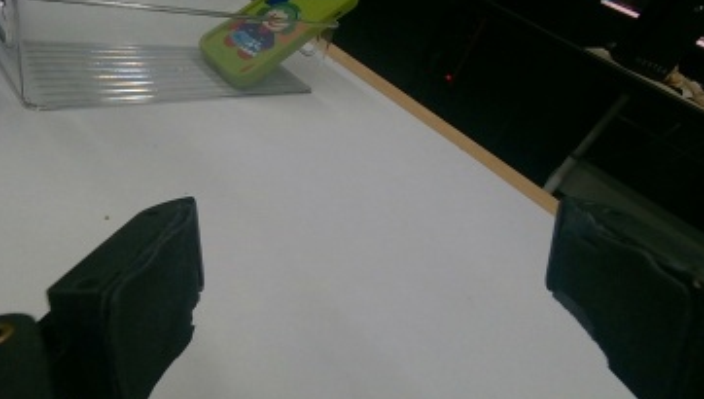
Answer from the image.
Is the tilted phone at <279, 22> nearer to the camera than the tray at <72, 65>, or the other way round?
the tray

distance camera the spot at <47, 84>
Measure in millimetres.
264 mm

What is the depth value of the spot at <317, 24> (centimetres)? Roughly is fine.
38 cm

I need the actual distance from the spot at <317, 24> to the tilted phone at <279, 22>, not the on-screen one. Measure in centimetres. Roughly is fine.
5 cm

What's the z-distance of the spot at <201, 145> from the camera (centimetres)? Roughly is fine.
29 cm

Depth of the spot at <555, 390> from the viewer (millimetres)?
246 mm

